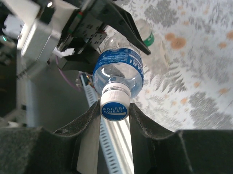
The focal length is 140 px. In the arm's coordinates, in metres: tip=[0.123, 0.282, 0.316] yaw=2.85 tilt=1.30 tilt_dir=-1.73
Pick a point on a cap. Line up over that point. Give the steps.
Cap: at (115, 95)
Where the gripper would land: (115, 104)
Error right in the image ≈ 0.009 m
Error up in the image ≈ 0.005 m
Image right, in the arm's axes = (cos(yaw), sin(yaw)) = (cos(2.85), sin(2.85)) = (-0.958, 0.287)
Image up, in the arm's axes = (-sin(yaw), cos(yaw)) = (-0.287, -0.958)
Move = error right × image right + error up × image up = 0.009 × (-0.958, 0.287) + 0.005 × (-0.287, -0.958) = (-0.010, -0.002) m
Target = tip + move = (0.123, 0.282) + (-0.010, -0.002) = (0.113, 0.280) m
Distance to move = √((-0.010)² + (-0.002)²) = 0.010 m
Lined up before moving (within 0.02 m)? 0.010 < 0.02, so yes
